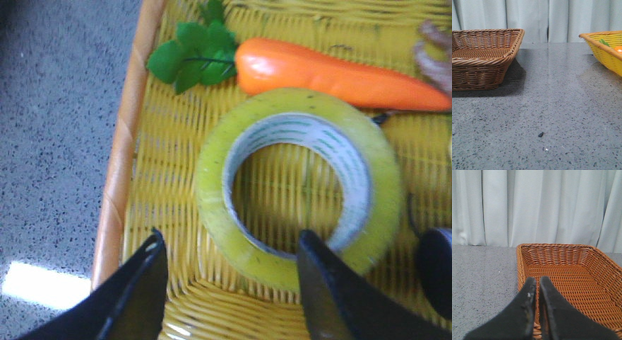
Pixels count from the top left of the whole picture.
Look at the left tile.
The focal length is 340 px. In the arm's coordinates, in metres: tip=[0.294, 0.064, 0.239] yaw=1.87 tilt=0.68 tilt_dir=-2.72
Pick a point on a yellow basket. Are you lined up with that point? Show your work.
Yellow basket: pixel (134, 141)
Spot straight below the gripper: (243, 263)
Error right in the image ≈ -0.059 m
Error up in the image ≈ 0.069 m
Image right, in the arm's axes = (cos(yaw), sin(yaw)) = (cos(1.87), sin(1.87)) = (-0.295, 0.956)
Image up, in the arm's axes = (-sin(yaw), cos(yaw)) = (-0.956, -0.295)
Move = error right · image right + error up · image up = -0.059 · (-0.295, 0.956) + 0.069 · (-0.956, -0.295) = (-0.049, -0.077) m
New position = tip + move = (0.294, 0.064) + (-0.049, -0.077) = (0.245, -0.013) m
Length of the move = √((-0.049)² + (-0.077)²) = 0.091 m
Lined up (within 0.02 m)? 0.091 ≥ 0.02, so no
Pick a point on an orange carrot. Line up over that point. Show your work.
Orange carrot: pixel (339, 74)
Spot straight below the gripper: (243, 263)
Error right in the image ≈ 0.068 m
Error up in the image ≈ 0.118 m
Image right, in the arm's axes = (cos(yaw), sin(yaw)) = (cos(1.87), sin(1.87)) = (-0.295, 0.956)
Image up, in the arm's axes = (-sin(yaw), cos(yaw)) = (-0.956, -0.295)
Move = error right · image right + error up · image up = 0.068 · (-0.295, 0.956) + 0.118 · (-0.956, -0.295) = (-0.133, 0.030) m
New position = tip + move = (0.294, 0.064) + (-0.133, 0.030) = (0.161, 0.094) m
Length of the move = √((-0.133)² + 0.030²) = 0.136 m
Already lined up (within 0.02 m)? 0.136 ≥ 0.02, so no
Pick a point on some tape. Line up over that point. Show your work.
Tape: pixel (297, 187)
Spot straight below the gripper: (243, 263)
Error right in the image ≈ 0.037 m
Error up in the image ≈ 0.051 m
Image right, in the arm's axes = (cos(yaw), sin(yaw)) = (cos(1.87), sin(1.87)) = (-0.295, 0.956)
Image up, in the arm's axes = (-sin(yaw), cos(yaw)) = (-0.956, -0.295)
Move = error right · image right + error up · image up = 0.037 · (-0.295, 0.956) + 0.051 · (-0.956, -0.295) = (-0.060, 0.020) m
New position = tip + move = (0.294, 0.064) + (-0.060, 0.020) = (0.234, 0.084) m
Length of the move = √((-0.060)² + 0.020²) = 0.063 m
Already lined up (within 0.02 m)? 0.063 ≥ 0.02, so no
